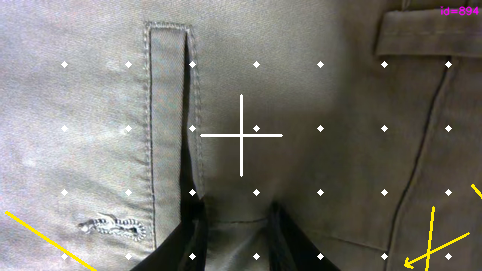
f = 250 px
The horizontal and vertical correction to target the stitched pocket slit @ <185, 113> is 1.7 cm left and 4.4 cm up.
